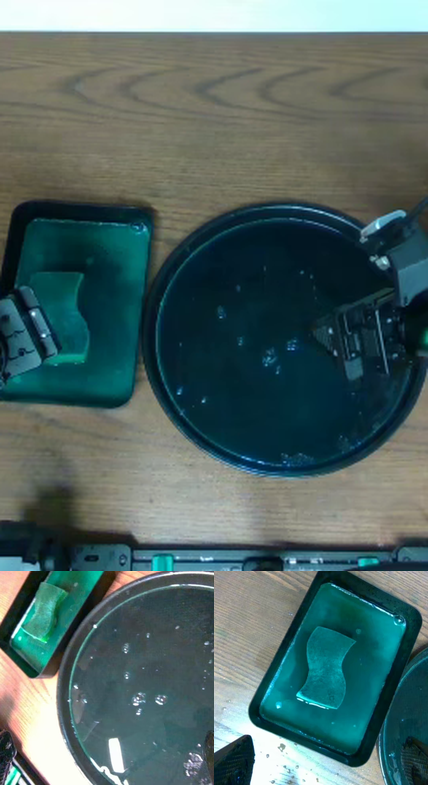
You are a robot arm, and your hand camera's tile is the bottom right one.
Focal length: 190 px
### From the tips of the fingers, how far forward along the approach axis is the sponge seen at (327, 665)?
20.4 centimeters

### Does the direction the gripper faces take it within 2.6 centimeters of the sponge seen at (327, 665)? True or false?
False

